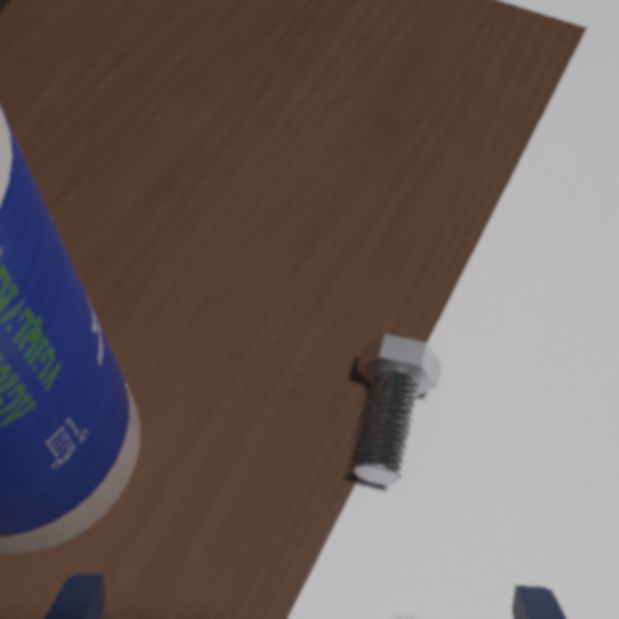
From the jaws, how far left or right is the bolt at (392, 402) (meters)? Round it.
right: 0.02 meters
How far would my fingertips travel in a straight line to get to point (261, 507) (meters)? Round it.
0.07 meters
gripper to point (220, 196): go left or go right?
left
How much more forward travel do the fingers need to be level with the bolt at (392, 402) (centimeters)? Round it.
7 centimeters
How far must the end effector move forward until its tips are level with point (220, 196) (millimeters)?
146 millimeters
